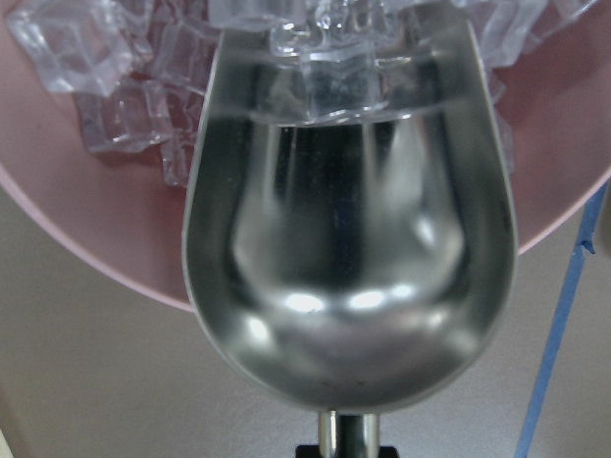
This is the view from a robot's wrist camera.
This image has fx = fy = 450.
Say the depth of pixel column 76, row 292. Report lengths in mm. Return JSON.
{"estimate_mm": 246}

I need to know which is nearer the camera, pixel column 105, row 55 or pixel column 585, row 419. Return JSON.
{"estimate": "pixel column 105, row 55"}

hey which is further back, pixel column 399, row 251 or pixel column 111, row 403
Return JSON.
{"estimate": "pixel column 111, row 403"}

From this vantage point, how far off is pixel column 534, row 215? Report lengths in mm. Return JSON.
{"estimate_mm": 157}

please estimate depth for pixel column 440, row 46
Report lengths in mm. Return JSON.
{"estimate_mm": 147}

Quick check: how far is pixel column 399, row 251 from pixel column 111, row 403? Report lengths in mm. Return JSON.
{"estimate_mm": 226}

